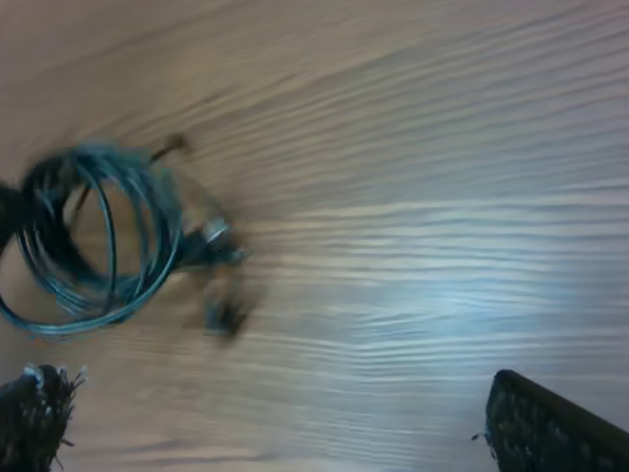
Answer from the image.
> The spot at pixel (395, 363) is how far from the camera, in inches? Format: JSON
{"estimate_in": 10.5}
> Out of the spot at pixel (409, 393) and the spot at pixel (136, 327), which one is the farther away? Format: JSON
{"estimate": "spot at pixel (136, 327)"}
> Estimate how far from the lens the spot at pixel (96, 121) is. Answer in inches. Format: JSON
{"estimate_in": 16.4}
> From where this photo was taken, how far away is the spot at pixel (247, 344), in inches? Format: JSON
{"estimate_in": 11.9}
